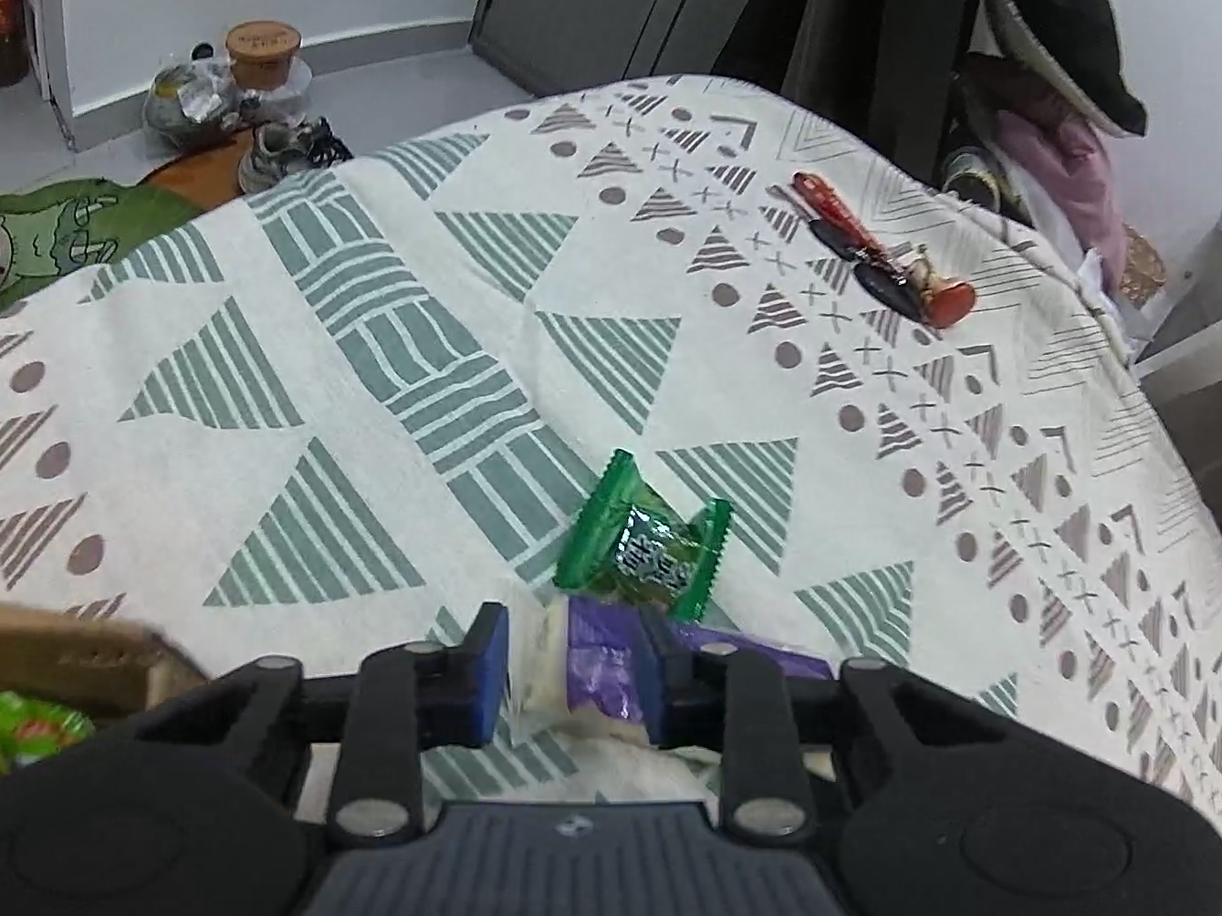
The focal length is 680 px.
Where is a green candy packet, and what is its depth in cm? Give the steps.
Location: (628, 549)
Endpoints: (580, 513), (715, 576)
Size in pixels = sqrt((715 - 580)**2 + (576 - 513)**2) = 149 px
Physical size ~ 5.4 cm
Distance from the camera = focal length * physical size / size in pixels = 680 * 5.4 / 149 = 24.6 cm
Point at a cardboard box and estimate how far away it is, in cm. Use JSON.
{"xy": [147, 669], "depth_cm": 10.2}
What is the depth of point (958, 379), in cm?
37.4
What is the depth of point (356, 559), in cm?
22.6
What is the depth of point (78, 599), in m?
0.183
